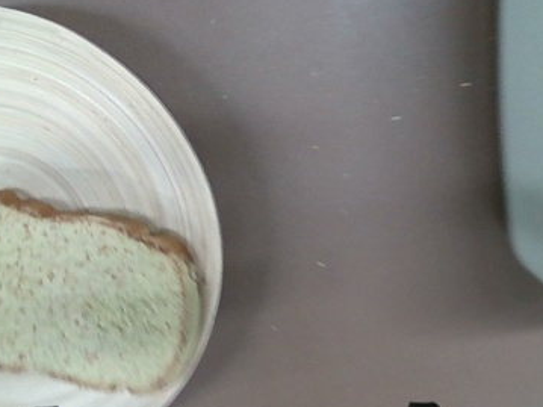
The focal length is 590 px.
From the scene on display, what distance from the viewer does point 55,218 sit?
1.187ft

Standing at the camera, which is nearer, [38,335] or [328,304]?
[38,335]

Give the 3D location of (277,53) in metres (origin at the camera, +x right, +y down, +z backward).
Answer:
(0.004, -0.095, -0.370)

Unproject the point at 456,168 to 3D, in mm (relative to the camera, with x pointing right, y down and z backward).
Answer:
(121, -23, -385)

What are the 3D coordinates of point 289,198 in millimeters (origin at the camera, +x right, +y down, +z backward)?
(12, -3, -391)

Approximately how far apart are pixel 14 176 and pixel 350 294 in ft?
0.775

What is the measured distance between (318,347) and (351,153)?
14.0 centimetres

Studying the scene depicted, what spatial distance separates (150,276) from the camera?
0.353m

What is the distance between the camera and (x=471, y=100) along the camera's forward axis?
1.229 ft

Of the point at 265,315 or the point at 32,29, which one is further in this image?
the point at 265,315

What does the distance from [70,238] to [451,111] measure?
10.00 inches

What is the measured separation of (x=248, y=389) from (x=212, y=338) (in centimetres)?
4.7

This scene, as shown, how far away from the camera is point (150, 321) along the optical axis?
1.175 ft

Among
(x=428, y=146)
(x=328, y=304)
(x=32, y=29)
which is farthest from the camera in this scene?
(x=328, y=304)

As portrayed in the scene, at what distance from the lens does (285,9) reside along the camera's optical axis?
14.32 inches

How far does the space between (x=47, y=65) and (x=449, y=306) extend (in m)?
0.304

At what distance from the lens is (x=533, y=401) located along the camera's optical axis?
1.392 feet

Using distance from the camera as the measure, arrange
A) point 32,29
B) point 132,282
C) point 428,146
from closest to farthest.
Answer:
1. point 32,29
2. point 132,282
3. point 428,146

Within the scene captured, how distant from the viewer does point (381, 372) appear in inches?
16.52

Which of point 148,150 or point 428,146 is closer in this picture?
point 148,150

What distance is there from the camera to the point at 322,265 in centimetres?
40.1

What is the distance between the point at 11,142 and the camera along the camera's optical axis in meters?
0.369

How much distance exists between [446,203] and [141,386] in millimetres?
230
